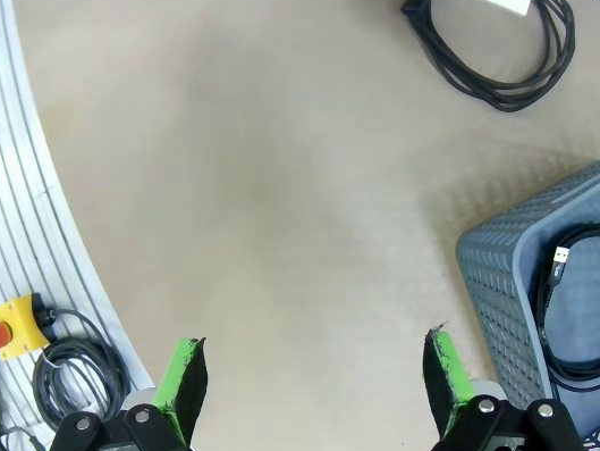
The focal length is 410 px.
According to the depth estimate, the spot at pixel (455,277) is 33.5 cm from the camera.
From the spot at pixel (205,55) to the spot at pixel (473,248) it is 27.3 cm.
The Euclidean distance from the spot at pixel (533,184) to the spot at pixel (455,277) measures 11.4 cm.
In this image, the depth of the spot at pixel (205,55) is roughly 33.2 cm.
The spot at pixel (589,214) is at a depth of 32.7 cm.
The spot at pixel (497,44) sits 32.7 cm from the camera.
